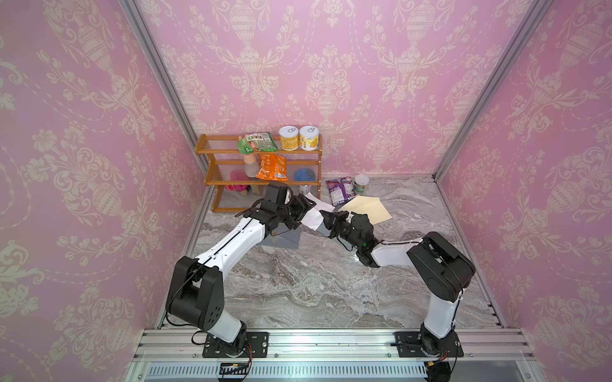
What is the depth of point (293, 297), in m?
0.85
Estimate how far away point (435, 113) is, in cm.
98.6
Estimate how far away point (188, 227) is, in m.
1.08
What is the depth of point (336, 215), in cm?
80.2
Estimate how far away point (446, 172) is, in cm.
119.9
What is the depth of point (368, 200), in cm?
112.3
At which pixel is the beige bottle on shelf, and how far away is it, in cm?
(251, 166), 97.8 cm
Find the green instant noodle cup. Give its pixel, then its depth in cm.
(361, 181), 111.6 cm
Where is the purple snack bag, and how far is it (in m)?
(341, 190), 1.116 m
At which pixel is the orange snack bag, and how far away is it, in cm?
(273, 167), 100.4 cm
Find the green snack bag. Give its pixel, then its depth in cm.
(249, 143), 88.5 cm
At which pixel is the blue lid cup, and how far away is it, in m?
(303, 175), 1.080 m
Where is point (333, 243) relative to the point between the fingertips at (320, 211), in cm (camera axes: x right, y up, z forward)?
5.8, -13.8, 9.3
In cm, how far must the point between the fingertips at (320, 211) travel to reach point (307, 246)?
17.9
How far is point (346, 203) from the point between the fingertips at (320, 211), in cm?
23.0
